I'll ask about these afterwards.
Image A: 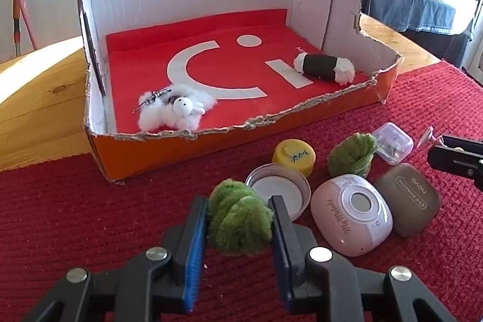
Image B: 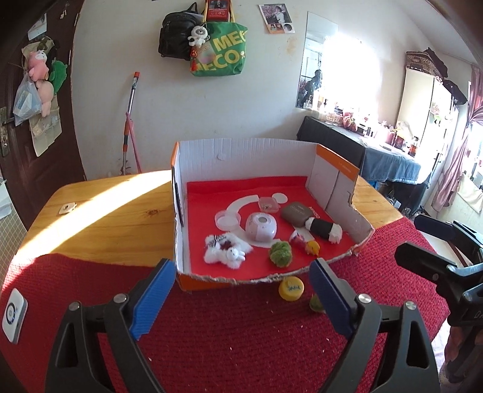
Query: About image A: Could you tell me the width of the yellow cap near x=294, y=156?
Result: I'd say 3.0 cm.
